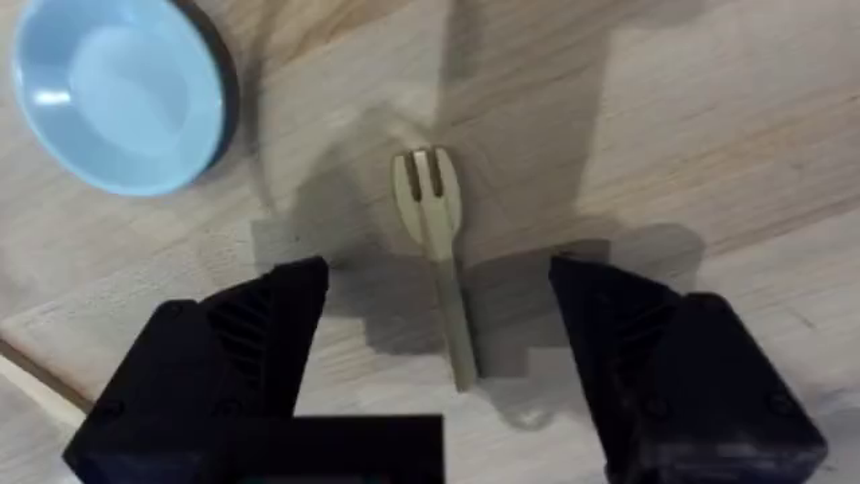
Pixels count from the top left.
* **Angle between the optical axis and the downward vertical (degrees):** 22
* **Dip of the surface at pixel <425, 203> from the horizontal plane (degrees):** 3
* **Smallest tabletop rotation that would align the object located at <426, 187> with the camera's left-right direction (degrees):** 74
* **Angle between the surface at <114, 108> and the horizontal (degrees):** 1
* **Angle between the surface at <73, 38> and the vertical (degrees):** 69
